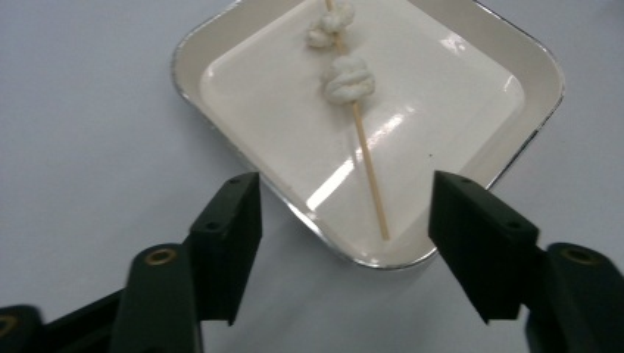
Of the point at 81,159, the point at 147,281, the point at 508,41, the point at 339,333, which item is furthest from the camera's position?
the point at 508,41

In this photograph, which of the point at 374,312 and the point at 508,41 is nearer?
the point at 374,312

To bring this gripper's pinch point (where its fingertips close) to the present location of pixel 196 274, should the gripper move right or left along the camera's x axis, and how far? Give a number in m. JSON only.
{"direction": "left", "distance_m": 0.034}

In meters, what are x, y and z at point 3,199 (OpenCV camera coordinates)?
(-0.136, 0.010, 0.140)

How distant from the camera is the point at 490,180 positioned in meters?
0.134

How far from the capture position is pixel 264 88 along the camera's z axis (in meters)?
0.165

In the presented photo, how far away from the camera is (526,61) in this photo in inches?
6.57

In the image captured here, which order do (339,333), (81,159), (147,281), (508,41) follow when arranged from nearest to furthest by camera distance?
(147,281) → (339,333) → (81,159) → (508,41)

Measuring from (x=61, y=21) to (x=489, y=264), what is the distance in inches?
9.40

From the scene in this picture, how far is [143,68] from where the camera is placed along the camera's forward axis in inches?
6.69

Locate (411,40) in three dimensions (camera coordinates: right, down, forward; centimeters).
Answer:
(5.6, -7.7, 18.1)

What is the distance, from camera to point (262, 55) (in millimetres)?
173

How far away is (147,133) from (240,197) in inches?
3.94

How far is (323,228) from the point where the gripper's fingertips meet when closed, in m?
0.028

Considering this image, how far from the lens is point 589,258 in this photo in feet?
0.206

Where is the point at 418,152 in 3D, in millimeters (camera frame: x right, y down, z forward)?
(51, -12, 154)

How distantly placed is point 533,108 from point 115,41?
0.739ft

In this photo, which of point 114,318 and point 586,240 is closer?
point 114,318

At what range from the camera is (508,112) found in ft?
0.542

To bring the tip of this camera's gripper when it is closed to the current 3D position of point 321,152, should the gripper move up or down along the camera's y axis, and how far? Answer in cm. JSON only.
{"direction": "up", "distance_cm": 1.9}

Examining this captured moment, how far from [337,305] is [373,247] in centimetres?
2.8

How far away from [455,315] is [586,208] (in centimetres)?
8.4

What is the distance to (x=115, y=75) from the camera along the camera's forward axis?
0.167m

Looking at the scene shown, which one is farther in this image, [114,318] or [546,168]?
[546,168]

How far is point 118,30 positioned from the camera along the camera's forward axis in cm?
18.0

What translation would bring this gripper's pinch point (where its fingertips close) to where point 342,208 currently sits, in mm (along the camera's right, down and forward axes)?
(4, 7, 29)

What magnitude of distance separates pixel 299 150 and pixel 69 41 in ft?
0.472
